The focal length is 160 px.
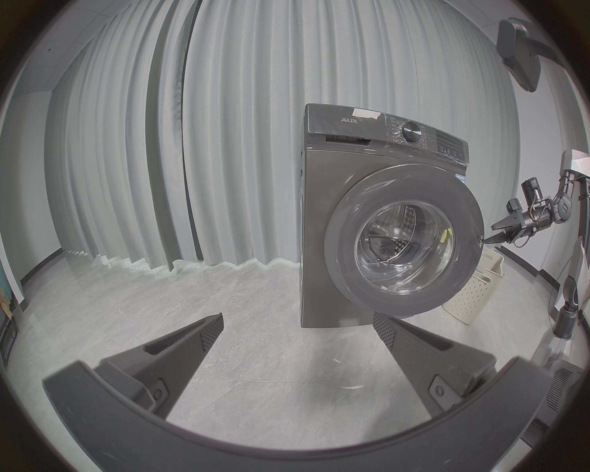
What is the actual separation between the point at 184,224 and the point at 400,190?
3.909 feet

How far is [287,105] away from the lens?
2.385 feet

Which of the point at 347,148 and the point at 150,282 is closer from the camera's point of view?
the point at 347,148

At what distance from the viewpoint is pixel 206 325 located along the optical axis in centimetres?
7.9

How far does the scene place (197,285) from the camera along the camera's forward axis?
915 mm

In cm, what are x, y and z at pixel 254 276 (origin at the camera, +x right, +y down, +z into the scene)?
(-26.3, 27.1, 103.4)

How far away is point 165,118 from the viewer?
64.9cm

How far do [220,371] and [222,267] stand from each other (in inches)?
29.38

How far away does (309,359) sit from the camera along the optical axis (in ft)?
1.744

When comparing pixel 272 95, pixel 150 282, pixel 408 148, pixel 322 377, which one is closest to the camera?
pixel 408 148

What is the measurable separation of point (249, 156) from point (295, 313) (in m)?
0.897

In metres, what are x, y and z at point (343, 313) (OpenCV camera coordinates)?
(0.207, 0.327, 0.612)

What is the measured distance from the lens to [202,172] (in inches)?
34.40

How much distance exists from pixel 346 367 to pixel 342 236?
51.7 centimetres

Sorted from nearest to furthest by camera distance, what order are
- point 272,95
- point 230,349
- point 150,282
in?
point 230,349 < point 272,95 < point 150,282

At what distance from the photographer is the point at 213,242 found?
1067 millimetres

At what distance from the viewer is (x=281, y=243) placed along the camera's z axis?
43.94 inches

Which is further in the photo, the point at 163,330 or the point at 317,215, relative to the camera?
the point at 163,330

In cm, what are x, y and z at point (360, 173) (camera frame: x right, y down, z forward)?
(17.8, -16.6, 39.3)

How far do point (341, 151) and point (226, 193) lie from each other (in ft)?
2.482

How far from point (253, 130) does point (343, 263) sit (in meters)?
0.825

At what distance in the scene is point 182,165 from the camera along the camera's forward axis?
80.5 centimetres
